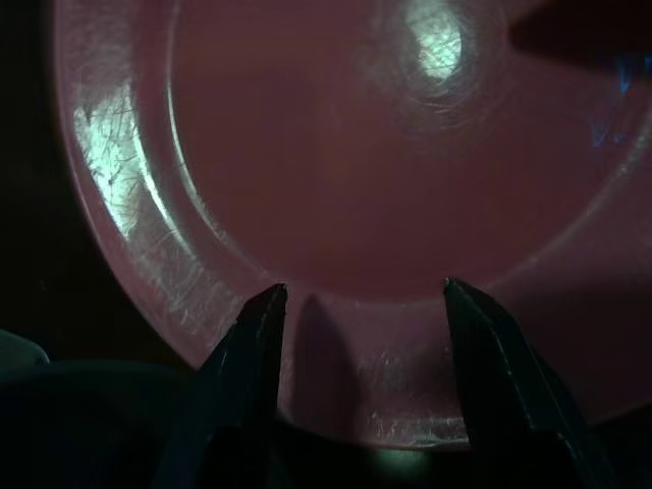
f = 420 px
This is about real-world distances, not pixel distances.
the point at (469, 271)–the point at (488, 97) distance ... 4.5 centimetres
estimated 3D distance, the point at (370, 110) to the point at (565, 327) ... 7.3 centimetres
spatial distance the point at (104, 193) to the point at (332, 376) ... 9.0 centimetres
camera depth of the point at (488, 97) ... 10.6 centimetres
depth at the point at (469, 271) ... 11.0 centimetres
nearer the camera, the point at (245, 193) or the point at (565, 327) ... the point at (565, 327)
